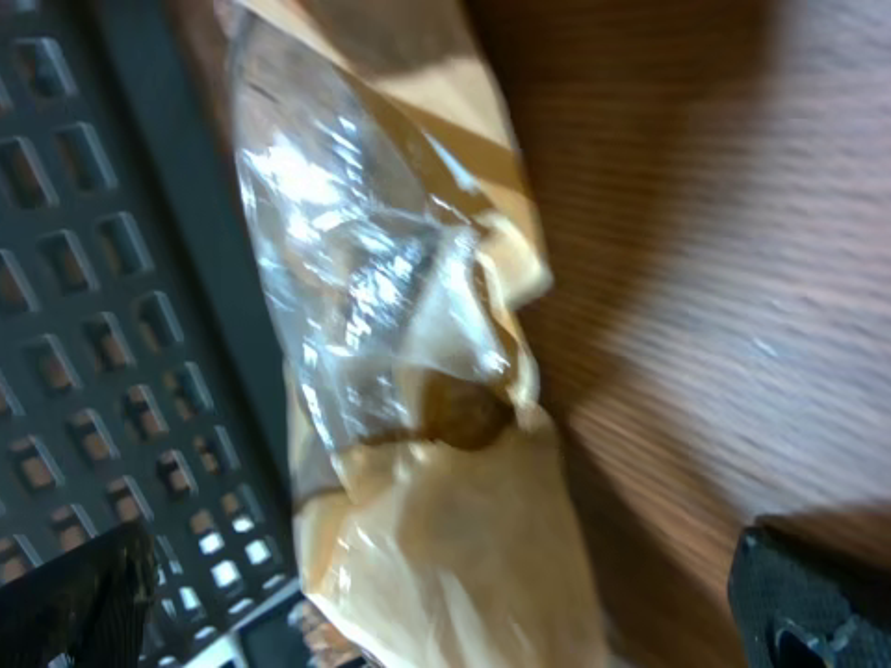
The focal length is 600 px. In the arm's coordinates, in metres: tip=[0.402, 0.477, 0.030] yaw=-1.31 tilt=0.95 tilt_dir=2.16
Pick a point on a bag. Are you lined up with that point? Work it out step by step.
Bag: pixel (414, 372)
Spot straight below the gripper: (614, 437)
Offset right in the picture ≈ -0.027 m
Offset up in the picture ≈ 0.011 m
Picture right, in the arm's axes = (cos(yaw), sin(yaw)) = (cos(-1.31), sin(-1.31)) = (0.258, -0.966)
Picture up, in the arm's axes = (-sin(yaw), cos(yaw)) = (0.966, 0.258)
Move = offset right * picture right + offset up * picture up = -0.027 * (0.258, -0.966) + 0.011 * (0.966, 0.258) = (0.004, 0.029) m
Goal = tip + move = (0.402, 0.477) + (0.004, 0.029) = (0.406, 0.506) m
Distance to move = sqrt(0.004^2 + 0.029^2) = 0.029 m
Lined up (within 0.02 m)? 0.029 >= 0.02, so no
